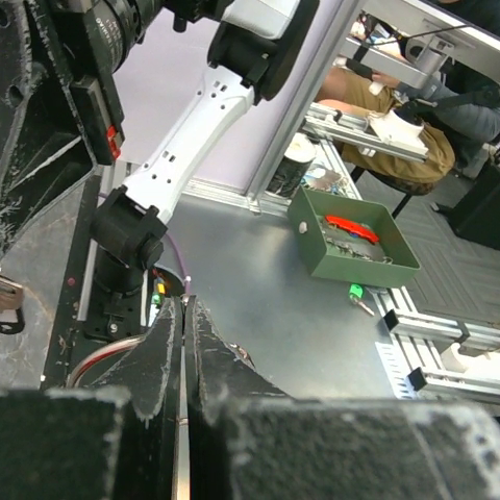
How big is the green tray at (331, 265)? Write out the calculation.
Actual size: about 22.8 cm
Edge pixels: (293, 229), (414, 254)
Size in the image = sqrt((414 - 293)^2 + (254 - 229)^2) = 124 px
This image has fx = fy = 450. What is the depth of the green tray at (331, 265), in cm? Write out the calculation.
Distance = focal length * actual size / size in the image = 450 * 22.8 / 124 = 82.7 cm
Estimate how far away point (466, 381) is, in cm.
68.2
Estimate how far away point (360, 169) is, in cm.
183.8
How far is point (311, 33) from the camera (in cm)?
70.0
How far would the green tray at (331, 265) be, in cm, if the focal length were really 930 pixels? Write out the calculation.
Distance = focal length * actual size / size in the image = 930 * 22.8 / 124 = 171.0 cm
